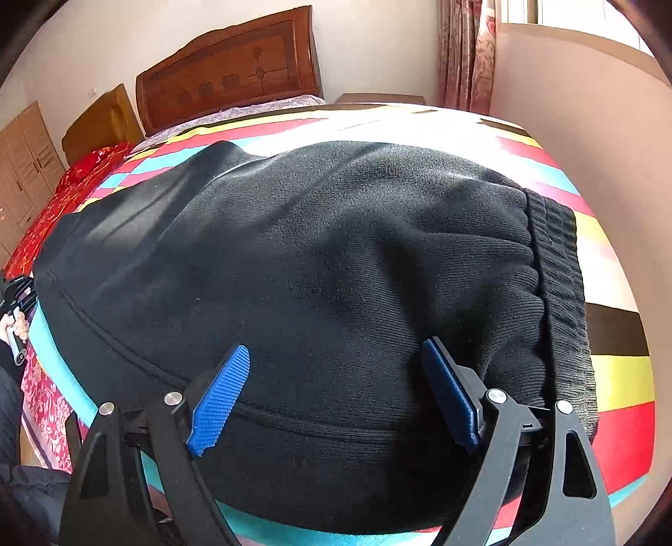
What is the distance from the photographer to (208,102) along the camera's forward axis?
120.9 cm

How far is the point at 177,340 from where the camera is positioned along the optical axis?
0.403ft

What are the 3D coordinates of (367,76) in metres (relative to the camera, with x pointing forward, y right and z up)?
(1.086, 0.166, 1.109)

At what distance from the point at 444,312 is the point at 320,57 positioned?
1540mm

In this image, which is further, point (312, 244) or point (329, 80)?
point (329, 80)

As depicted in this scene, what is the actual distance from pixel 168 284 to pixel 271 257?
0.079m

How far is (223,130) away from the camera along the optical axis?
407 mm

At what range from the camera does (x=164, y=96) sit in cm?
116.0

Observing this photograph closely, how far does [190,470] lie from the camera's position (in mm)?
39

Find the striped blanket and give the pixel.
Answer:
(622,378)

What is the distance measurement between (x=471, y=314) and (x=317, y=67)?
1.500m

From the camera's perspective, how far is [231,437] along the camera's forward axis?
9.3cm

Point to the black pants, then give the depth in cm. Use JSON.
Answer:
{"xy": [319, 294], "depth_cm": 13.0}

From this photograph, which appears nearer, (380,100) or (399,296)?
(399,296)

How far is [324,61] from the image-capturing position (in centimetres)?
104.9

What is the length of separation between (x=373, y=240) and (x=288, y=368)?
78 mm

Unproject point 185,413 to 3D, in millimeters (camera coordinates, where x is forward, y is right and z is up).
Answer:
(60, -46, -41)

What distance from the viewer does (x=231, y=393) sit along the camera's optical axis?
90 millimetres

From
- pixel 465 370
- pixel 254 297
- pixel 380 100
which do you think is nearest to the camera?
pixel 465 370
